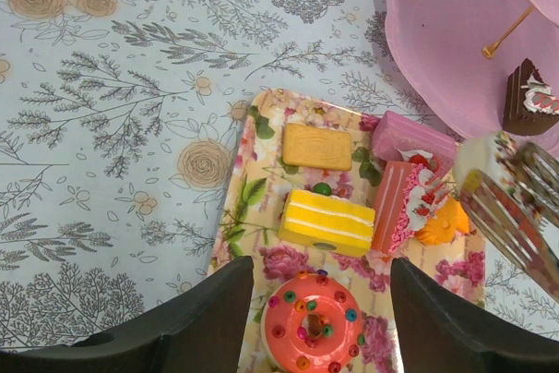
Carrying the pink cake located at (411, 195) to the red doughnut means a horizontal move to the left in the frame.
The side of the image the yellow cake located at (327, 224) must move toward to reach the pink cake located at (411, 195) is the right.
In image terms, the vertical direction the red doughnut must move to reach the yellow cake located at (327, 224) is up.
